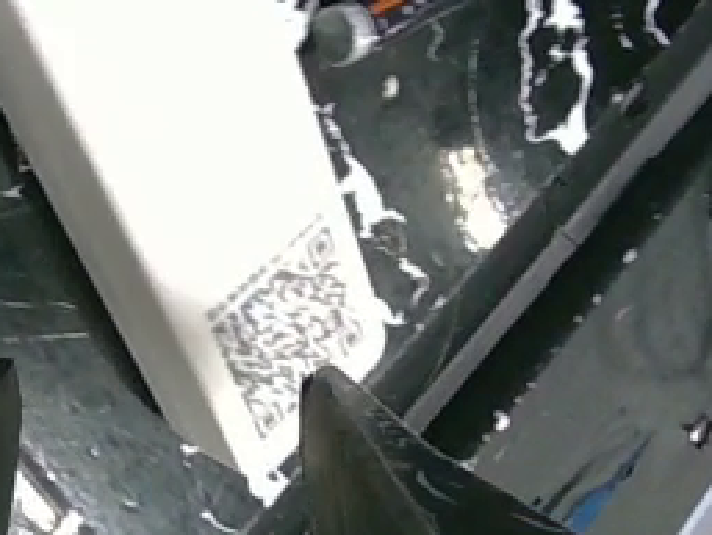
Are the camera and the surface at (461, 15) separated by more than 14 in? no
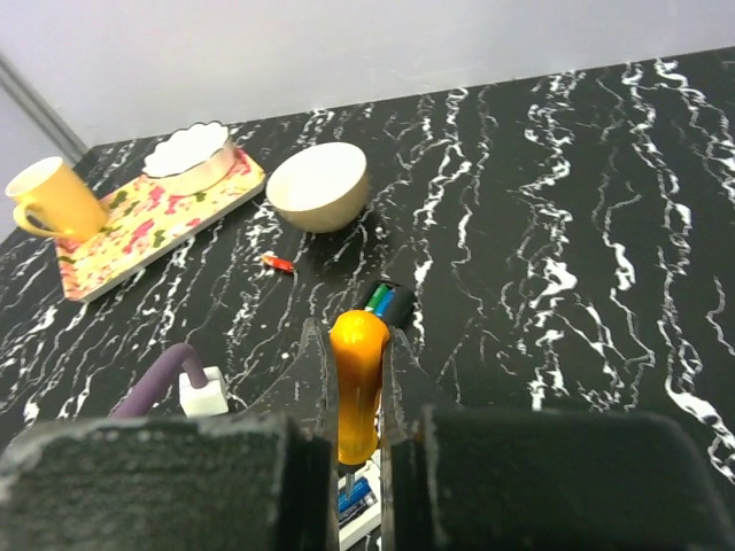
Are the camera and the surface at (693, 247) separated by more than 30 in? no
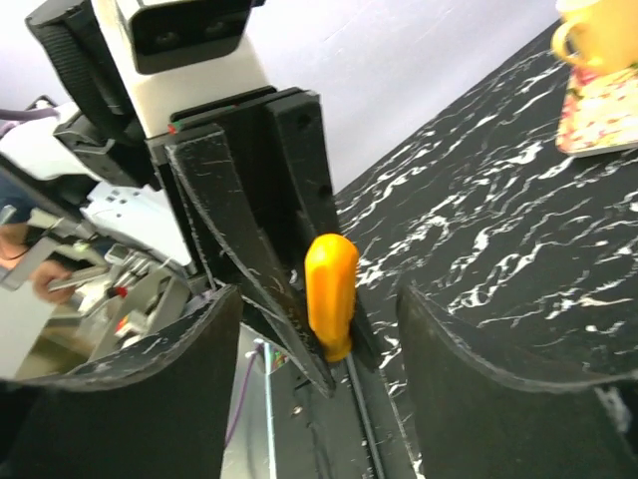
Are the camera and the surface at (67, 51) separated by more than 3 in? yes
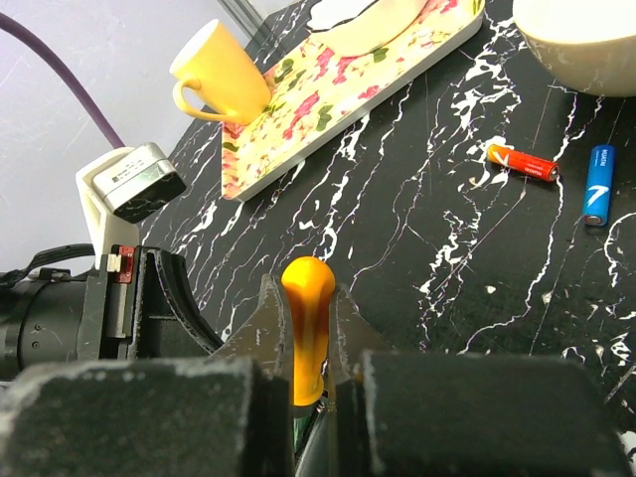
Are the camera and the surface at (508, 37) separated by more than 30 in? no
